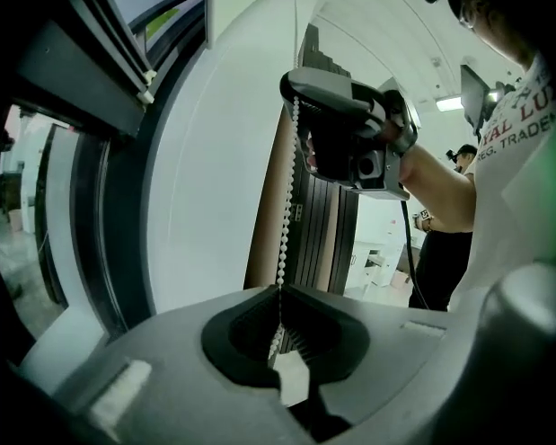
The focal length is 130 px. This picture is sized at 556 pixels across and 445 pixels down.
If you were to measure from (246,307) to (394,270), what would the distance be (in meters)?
2.70

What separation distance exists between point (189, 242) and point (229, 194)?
0.446 feet

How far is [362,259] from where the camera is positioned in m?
1.39

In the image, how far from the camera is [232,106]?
0.24 meters

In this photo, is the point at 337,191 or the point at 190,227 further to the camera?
the point at 337,191

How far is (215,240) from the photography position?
0.923 ft

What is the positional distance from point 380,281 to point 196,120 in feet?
8.50

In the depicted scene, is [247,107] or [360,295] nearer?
[247,107]

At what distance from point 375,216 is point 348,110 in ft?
7.35

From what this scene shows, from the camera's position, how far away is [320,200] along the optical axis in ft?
1.72

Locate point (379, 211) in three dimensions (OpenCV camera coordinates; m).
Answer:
(1.594, -0.167, 1.851)

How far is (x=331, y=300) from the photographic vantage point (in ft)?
0.24

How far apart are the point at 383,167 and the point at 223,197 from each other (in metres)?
0.28

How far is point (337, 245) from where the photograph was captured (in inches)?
23.68

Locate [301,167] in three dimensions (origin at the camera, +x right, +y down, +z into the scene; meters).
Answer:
(0.069, -0.161, 0.378)

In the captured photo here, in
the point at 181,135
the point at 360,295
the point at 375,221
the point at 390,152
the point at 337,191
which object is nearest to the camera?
the point at 390,152

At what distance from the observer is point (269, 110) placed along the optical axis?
264mm

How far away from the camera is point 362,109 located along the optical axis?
0.302 feet

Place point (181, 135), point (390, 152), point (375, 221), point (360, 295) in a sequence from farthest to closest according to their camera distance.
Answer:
point (375, 221), point (360, 295), point (181, 135), point (390, 152)

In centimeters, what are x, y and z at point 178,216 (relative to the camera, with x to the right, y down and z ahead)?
(-20.9, -1.3, 24.7)

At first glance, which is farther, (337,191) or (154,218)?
(337,191)

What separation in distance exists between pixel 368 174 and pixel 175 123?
1.195 ft

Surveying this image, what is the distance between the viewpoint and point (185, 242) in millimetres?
260
